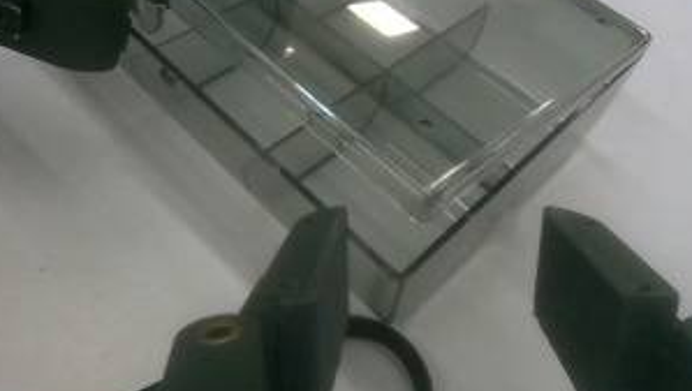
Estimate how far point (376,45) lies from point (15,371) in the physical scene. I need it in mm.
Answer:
about 169 millimetres
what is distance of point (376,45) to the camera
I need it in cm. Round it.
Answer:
about 22 centimetres
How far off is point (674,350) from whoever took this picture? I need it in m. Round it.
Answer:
about 0.07 metres
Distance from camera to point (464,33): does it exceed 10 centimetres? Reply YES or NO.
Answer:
YES
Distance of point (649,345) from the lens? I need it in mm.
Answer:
about 67 millimetres
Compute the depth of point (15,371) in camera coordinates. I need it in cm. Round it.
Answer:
about 14 centimetres
